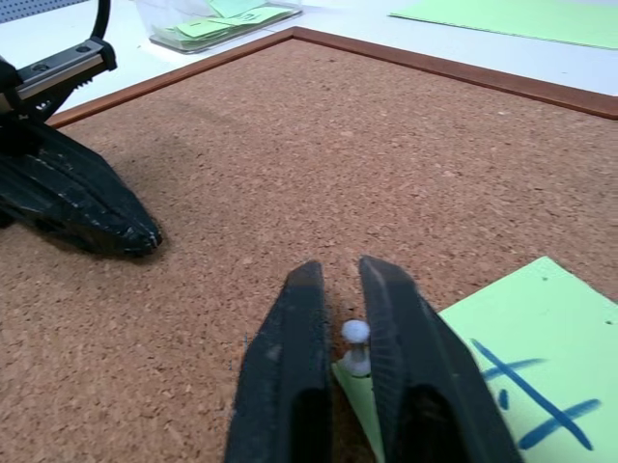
What's the depth to the spot at pixel (551,364) (millimetres)? A rough figure will do.

91

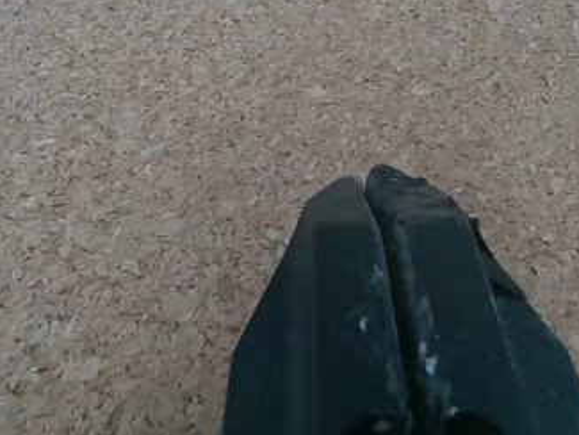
What's the depth to the spot at pixel (13,368) (millimetres)? A rough figure will do.

96

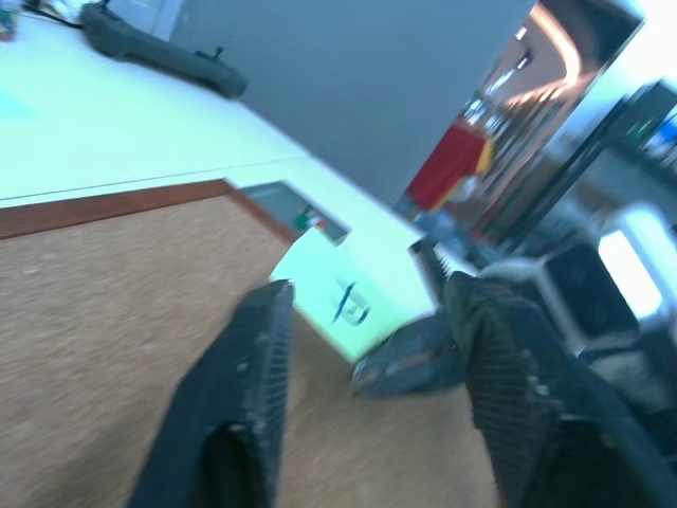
What's the depth to the note seen at (339,302) (millimetres)? A rough figure will do.

198

